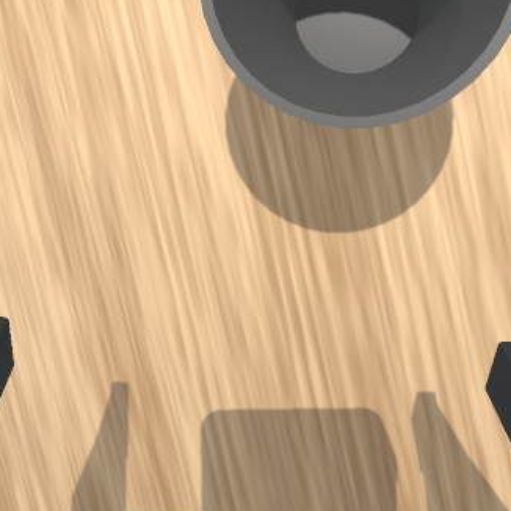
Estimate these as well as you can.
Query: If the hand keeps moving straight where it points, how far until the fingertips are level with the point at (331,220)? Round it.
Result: 13 cm
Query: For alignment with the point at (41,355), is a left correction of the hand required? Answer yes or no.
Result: Yes
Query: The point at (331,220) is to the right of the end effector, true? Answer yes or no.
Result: Yes
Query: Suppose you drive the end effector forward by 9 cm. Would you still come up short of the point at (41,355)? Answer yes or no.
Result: Yes
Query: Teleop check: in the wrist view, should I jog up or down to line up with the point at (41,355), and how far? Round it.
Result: 12 cm down
